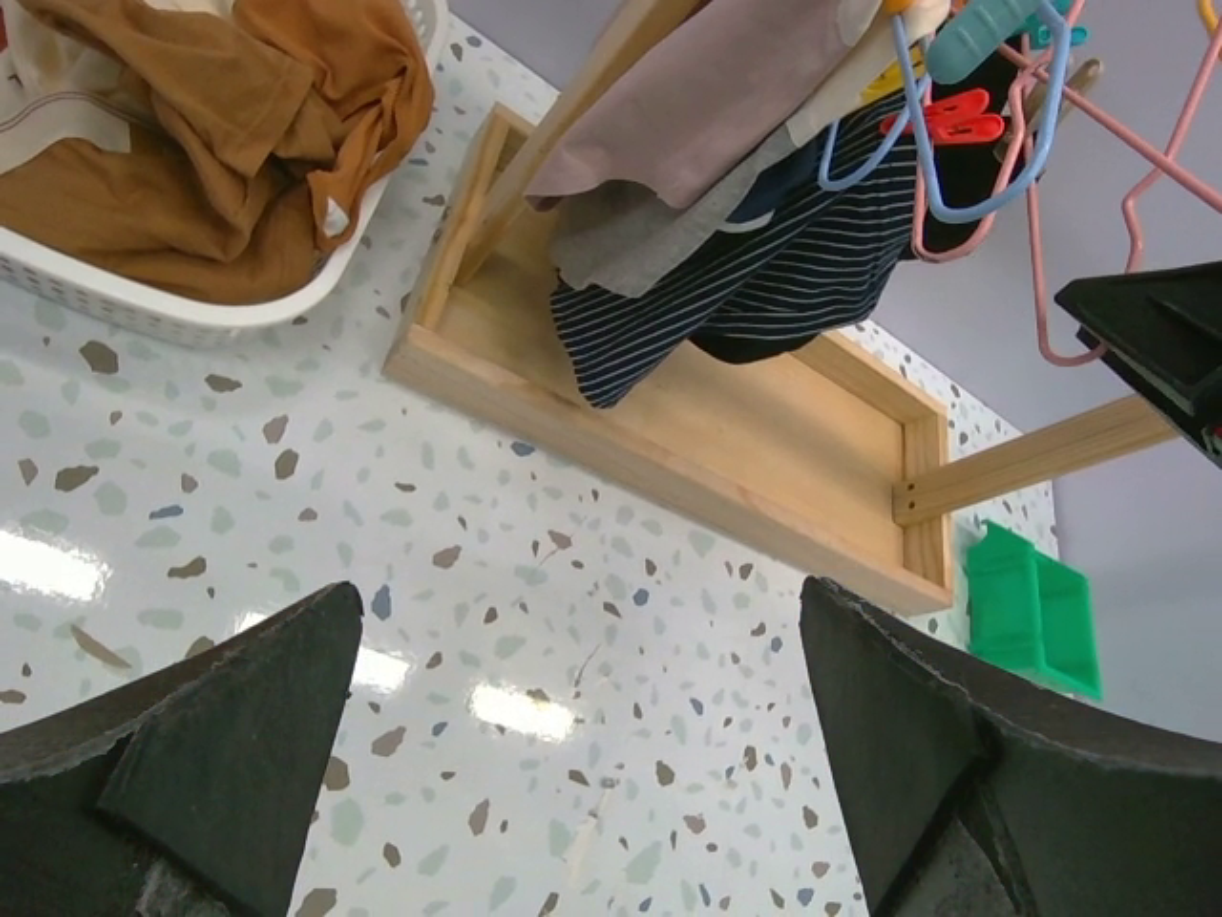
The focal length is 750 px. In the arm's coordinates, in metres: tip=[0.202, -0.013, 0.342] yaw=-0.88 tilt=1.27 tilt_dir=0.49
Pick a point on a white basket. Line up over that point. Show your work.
White basket: at (128, 304)
Where the gripper would land: (263, 692)
Error right in the picture ≈ -0.102 m
Error up in the picture ≈ 0.169 m
Picture right, in the arm's axes = (cos(yaw), sin(yaw)) = (cos(-0.88), sin(-0.88)) = (0.637, -0.771)
Picture up, in the arm's axes = (-sin(yaw), cos(yaw)) = (0.771, 0.637)
Move = error right × picture right + error up × picture up = -0.102 × (0.637, -0.771) + 0.169 × (0.771, 0.637) = (0.065, 0.186) m
Goal = tip + move = (0.202, -0.013) + (0.065, 0.186) = (0.267, 0.173) m
Length of the move = √(0.065² + 0.186²) = 0.197 m
Lined up before the move (within 0.02 m)? 0.197 ≥ 0.02, so no
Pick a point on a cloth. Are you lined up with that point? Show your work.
Cloth: at (808, 276)
Where the gripper would land: (263, 692)
Error right in the picture ≈ 0.194 m
Error up in the picture ≈ 0.206 m
Picture right, in the arm's axes = (cos(yaw), sin(yaw)) = (cos(-0.88), sin(-0.88)) = (0.637, -0.771)
Picture up, in the arm's axes = (-sin(yaw), cos(yaw)) = (0.771, 0.637)
Move = error right × picture right + error up × picture up = 0.194 × (0.637, -0.771) + 0.206 × (0.771, 0.637) = (0.282, -0.018) m
Goal = tip + move = (0.202, -0.013) + (0.282, -0.018) = (0.484, -0.031) m
Length of the move = √(0.282² + (-0.018)²) = 0.283 m
Lined up (within 0.02 m)? 0.283 ≥ 0.02, so no
